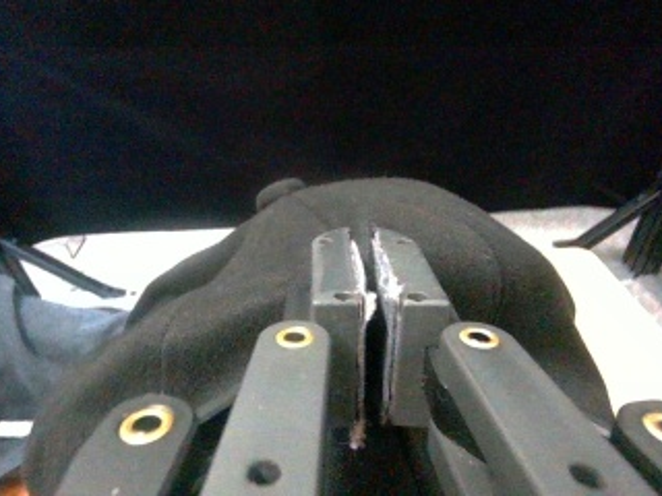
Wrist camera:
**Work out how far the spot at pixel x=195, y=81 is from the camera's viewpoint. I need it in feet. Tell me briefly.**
It's 4.0 feet away.

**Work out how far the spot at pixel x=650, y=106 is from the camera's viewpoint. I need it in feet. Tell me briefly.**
It's 4.3 feet away.

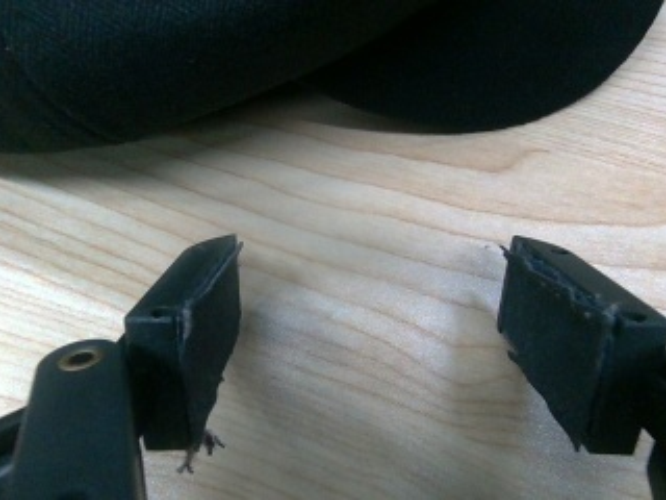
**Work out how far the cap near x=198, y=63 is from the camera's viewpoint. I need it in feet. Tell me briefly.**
It's 0.3 feet away.

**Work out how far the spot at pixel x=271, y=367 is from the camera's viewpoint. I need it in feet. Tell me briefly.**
It's 0.3 feet away.

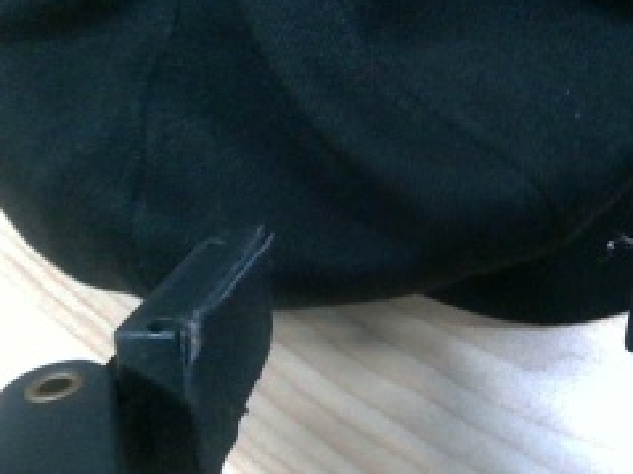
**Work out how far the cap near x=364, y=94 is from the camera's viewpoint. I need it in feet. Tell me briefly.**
It's 0.4 feet away.

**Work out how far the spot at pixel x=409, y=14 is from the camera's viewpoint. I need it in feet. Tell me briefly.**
It's 0.4 feet away.

